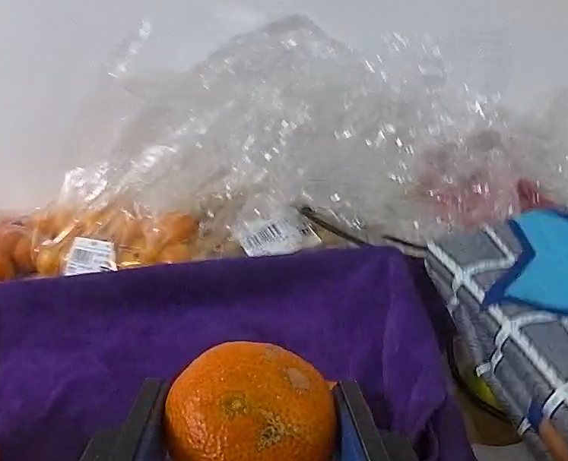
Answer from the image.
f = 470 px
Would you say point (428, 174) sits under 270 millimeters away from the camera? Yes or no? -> no
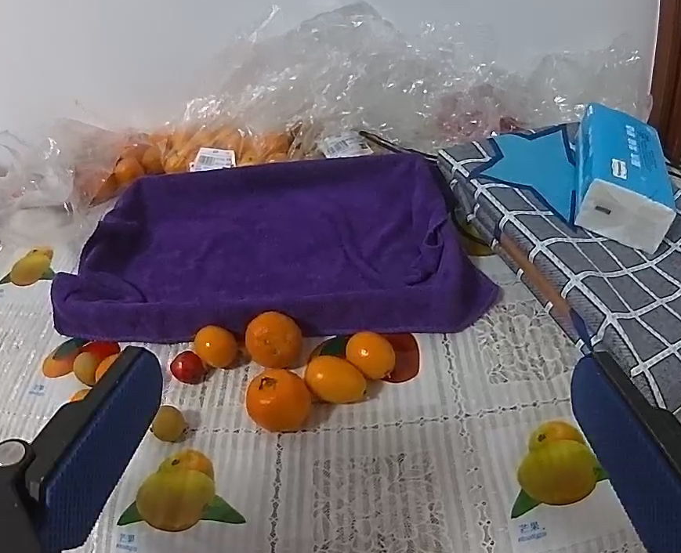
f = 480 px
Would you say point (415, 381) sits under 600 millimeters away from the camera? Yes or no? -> yes
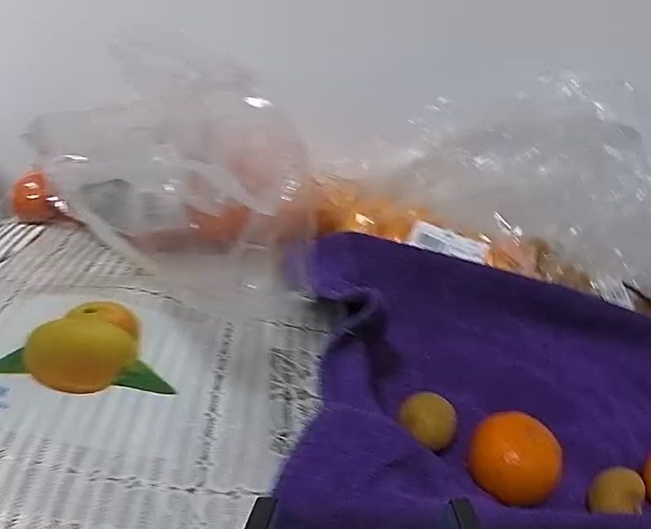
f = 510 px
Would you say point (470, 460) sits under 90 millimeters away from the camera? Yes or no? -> no
